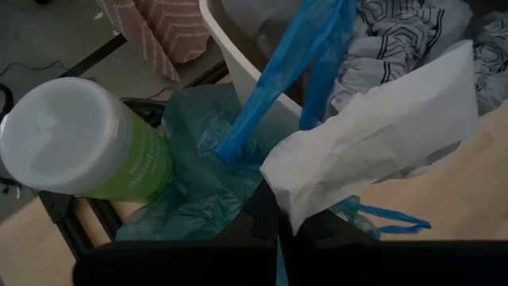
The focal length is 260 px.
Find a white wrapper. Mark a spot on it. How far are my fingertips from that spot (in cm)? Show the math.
Where the fingertips would meet: pixel (279, 190), depth ≈ 11.0 cm
White wrapper: pixel (373, 138), depth ≈ 7.7 cm
Forward = object depth − fingertip depth = 7.7 − 11.0 = -3.3 cm
Right of the fingertips ≈ 2.5 cm
Down from the fingertips ≈ -2.1 cm
Total distance = √(forward² + right² + down²) = √((-3.3)² + 2.5² + (-2.1)²) = 4.6 cm
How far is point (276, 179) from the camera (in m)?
0.082
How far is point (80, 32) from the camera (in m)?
1.400
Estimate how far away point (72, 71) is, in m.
1.327
